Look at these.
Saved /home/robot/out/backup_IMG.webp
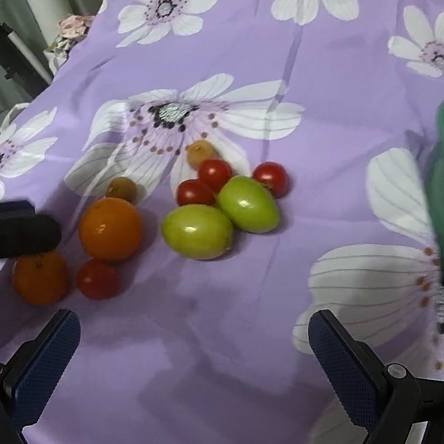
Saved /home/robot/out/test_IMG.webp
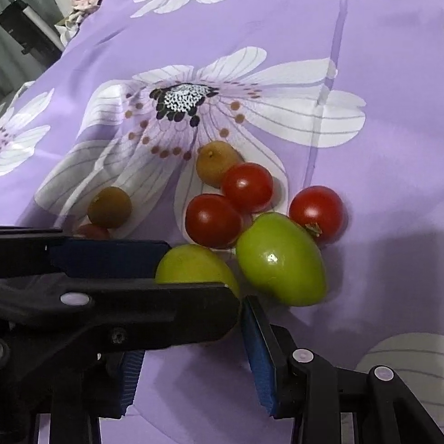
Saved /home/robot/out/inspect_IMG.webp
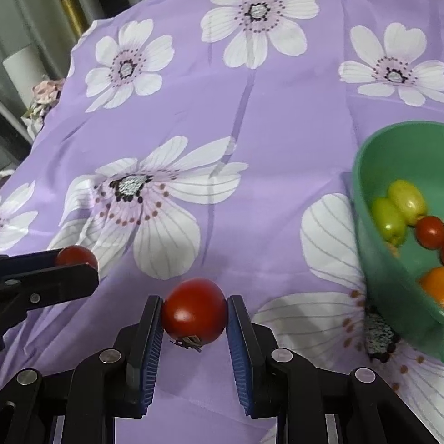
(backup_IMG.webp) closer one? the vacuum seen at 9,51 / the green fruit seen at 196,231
the green fruit
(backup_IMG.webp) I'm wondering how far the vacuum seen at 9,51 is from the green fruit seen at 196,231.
143.3 cm
